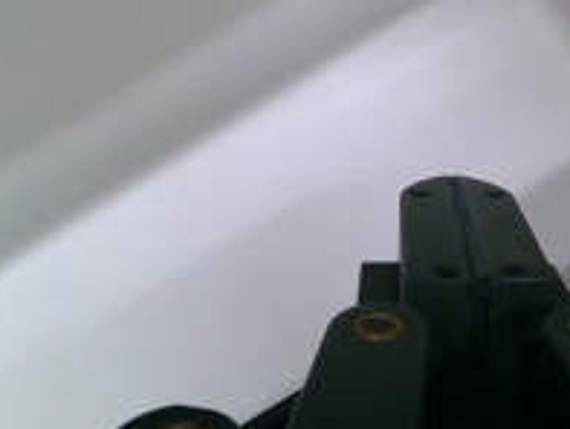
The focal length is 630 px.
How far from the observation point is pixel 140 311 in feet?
0.544

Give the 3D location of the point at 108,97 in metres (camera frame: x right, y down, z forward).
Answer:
(-0.044, -0.030, 0.172)

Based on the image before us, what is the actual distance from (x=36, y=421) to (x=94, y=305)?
0.031 meters

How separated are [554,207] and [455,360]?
0.081 meters

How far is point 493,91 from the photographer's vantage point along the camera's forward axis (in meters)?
0.157

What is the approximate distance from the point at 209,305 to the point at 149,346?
0.018 m

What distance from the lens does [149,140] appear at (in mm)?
174

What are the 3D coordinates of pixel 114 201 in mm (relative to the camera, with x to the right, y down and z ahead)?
(-43, -3, 173)

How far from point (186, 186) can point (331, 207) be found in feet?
0.125

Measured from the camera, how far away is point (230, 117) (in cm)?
17.1

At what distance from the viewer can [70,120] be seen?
0.566 ft

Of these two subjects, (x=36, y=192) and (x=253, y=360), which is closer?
(x=253, y=360)

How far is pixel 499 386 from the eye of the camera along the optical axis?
0.081 meters

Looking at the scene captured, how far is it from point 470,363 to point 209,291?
0.091 m

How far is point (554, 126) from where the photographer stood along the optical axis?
152 millimetres

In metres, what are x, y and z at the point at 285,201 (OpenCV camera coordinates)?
(0.001, -0.003, 0.163)

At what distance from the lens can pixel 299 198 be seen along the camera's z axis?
6.40 inches

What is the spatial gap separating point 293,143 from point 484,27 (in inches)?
2.33

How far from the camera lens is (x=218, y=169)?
169mm
